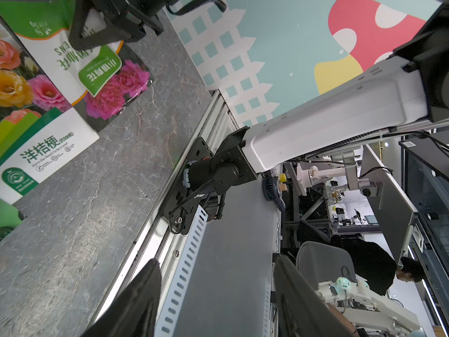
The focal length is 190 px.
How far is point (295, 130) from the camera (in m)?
0.257
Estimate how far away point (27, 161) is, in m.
0.191
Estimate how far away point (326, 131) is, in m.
0.241
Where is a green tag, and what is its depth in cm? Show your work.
Position in the image: (97, 73)
Edge pixels: (85, 86), (114, 52)
Span in pixels = √((114 − 85)² + (86 − 52)²) = 45 px
True span ≈ 5.8 cm
Depth = focal length × true span / span in pixels = 190 × 5.8 / 45 = 24.5 cm
